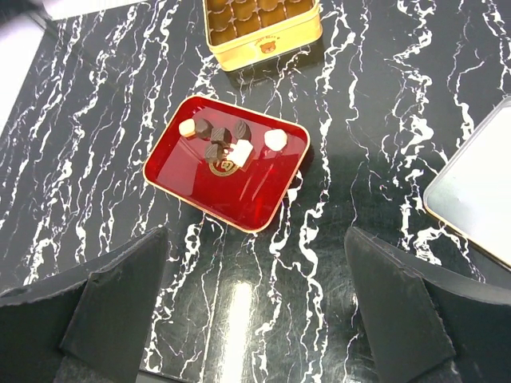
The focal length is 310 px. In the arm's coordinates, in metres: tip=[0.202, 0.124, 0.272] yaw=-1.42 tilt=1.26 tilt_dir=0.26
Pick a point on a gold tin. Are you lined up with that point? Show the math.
Gold tin: at (254, 44)
Where the gripper would land if lowered vertically: (326, 284)
Offset right in the image ≈ -0.078 m
Offset up in the image ≈ 0.367 m
Image right, in the arm's axes = (cos(yaw), sin(yaw)) = (cos(-1.42), sin(-1.42)) = (0.150, -0.989)
Image up, in the arm's axes = (-sin(yaw), cos(yaw)) = (0.989, 0.150)
Move = offset right × image right + offset up × image up = -0.078 × (0.150, -0.989) + 0.367 × (0.989, 0.150) = (0.351, 0.132) m
Target = tip + move = (0.202, 0.124) + (0.351, 0.132) = (0.553, 0.256) m
Length of the move = √(0.351² + 0.132²) = 0.375 m
Lined up (within 0.02 m)? 0.375 ≥ 0.02, so no
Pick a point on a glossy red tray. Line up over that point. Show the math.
Glossy red tray: at (243, 197)
Where the gripper would land if lowered vertically: (326, 284)
Offset right in the image ≈ -0.108 m
Offset up in the image ≈ 0.125 m
Image right, in the arm's axes = (cos(yaw), sin(yaw)) = (cos(-1.42), sin(-1.42)) = (0.150, -0.989)
Image up, in the arm's axes = (-sin(yaw), cos(yaw)) = (0.989, 0.150)
Move = offset right × image right + offset up × image up = -0.108 × (0.150, -0.989) + 0.125 × (0.989, 0.150) = (0.107, 0.126) m
Target = tip + move = (0.202, 0.124) + (0.107, 0.126) = (0.309, 0.250) m
Length of the move = √(0.107² + 0.126²) = 0.165 m
Lined up already (within 0.02 m)? 0.165 ≥ 0.02, so no
